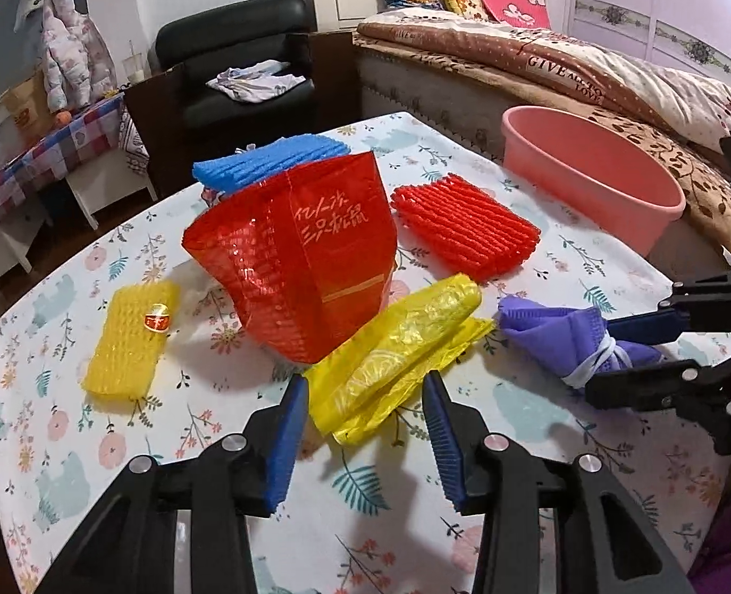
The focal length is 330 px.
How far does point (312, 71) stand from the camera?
1.03 metres

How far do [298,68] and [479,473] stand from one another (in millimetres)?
1534

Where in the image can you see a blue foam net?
[268,159]

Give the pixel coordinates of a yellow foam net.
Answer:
[130, 340]

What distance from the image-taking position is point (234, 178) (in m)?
0.14

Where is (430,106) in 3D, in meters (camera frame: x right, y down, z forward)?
(0.190, -0.556, 0.829)

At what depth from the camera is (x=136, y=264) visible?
0.21 m

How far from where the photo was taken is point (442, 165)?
277 mm

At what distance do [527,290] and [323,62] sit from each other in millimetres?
1253

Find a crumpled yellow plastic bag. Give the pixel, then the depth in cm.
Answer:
(396, 351), 13.2 cm

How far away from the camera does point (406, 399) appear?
0.14m

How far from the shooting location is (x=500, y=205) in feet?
0.65

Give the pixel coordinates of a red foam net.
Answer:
(465, 228)

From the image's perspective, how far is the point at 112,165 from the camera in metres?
0.97

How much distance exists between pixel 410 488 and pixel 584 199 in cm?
24.2

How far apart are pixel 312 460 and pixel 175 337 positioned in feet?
0.36

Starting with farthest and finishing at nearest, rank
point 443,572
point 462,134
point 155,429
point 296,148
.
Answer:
point 462,134
point 296,148
point 155,429
point 443,572

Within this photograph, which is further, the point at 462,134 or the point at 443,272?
the point at 462,134

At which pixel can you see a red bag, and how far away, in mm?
(305, 254), 126 mm

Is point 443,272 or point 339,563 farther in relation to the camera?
point 443,272

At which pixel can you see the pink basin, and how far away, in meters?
(593, 169), 0.341 meters

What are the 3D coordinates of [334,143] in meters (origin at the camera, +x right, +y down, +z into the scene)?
(-0.020, -0.098, 0.193)

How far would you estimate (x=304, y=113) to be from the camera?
112.1 cm
